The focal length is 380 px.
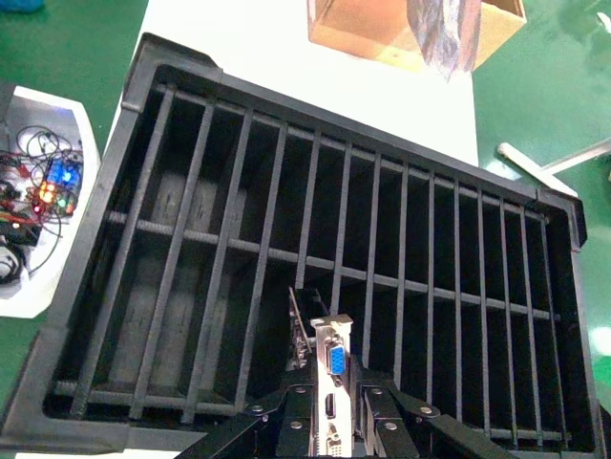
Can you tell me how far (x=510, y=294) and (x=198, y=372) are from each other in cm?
41.6

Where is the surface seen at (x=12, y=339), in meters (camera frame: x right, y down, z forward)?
(-0.754, 0.276, 0.946)

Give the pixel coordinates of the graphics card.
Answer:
[337, 361]

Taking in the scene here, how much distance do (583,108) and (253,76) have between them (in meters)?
2.464

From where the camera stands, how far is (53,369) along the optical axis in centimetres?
24.3

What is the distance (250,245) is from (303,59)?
1.239ft

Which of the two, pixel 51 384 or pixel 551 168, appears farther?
pixel 551 168

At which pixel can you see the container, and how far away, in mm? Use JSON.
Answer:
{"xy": [91, 249], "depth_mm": 275}

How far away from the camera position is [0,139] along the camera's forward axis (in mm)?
908

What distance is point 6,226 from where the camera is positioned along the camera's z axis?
797 mm

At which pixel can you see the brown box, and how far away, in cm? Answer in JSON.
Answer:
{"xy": [383, 29], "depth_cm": 58.5}

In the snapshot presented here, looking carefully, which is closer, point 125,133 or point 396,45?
point 125,133

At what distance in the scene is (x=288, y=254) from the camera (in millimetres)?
368

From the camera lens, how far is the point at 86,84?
1.183m

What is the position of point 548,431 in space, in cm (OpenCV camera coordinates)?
(28.2, 23.4, 43.2)

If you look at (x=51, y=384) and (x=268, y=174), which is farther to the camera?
(x=268, y=174)

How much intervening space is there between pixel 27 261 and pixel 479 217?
0.962 metres

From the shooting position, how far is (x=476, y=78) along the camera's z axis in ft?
6.304

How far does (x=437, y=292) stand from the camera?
0.434 metres

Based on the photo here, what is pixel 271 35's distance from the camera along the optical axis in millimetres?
586
